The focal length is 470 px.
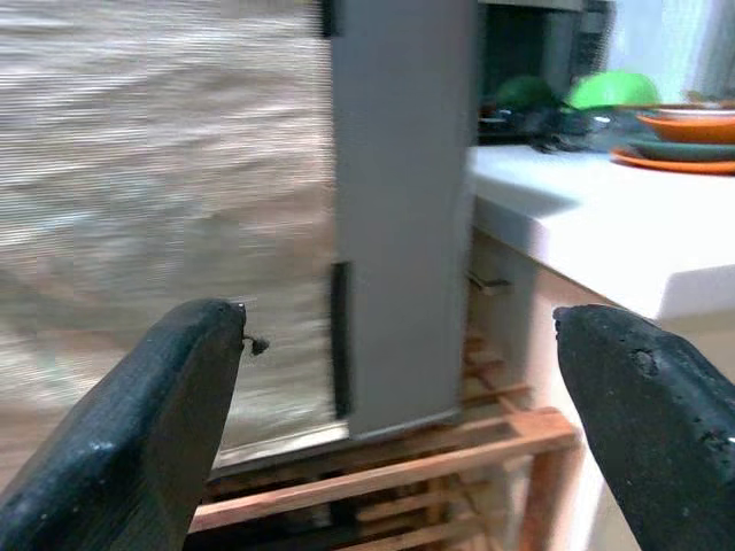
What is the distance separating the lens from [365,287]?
1.031 ft

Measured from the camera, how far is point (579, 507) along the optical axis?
0.41m

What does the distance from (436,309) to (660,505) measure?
0.28 m

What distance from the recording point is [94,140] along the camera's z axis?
0.23 m

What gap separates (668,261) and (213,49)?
0.30 m

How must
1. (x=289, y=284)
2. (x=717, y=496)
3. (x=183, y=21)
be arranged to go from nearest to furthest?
(x=717, y=496) → (x=183, y=21) → (x=289, y=284)

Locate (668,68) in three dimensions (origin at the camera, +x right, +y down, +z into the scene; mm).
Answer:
(653, -435, 993)

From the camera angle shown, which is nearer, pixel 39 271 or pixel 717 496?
pixel 717 496

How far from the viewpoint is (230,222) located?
266 millimetres

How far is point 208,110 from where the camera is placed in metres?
0.24

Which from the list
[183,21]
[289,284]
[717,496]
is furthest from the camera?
[289,284]

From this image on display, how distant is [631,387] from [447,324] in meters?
0.28

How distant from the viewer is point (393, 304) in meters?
0.33

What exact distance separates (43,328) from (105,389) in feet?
0.81

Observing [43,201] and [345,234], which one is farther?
[345,234]

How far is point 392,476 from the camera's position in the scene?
0.36 meters

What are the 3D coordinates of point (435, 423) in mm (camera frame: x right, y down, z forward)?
(58, 127, 385)

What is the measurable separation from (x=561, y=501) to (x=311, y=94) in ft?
1.36

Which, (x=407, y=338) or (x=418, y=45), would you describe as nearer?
(x=418, y=45)

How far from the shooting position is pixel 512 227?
1.417 ft

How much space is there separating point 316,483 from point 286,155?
24.2cm

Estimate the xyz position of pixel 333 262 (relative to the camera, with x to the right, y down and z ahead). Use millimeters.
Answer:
(-20, -5, 298)

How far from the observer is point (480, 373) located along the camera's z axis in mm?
471
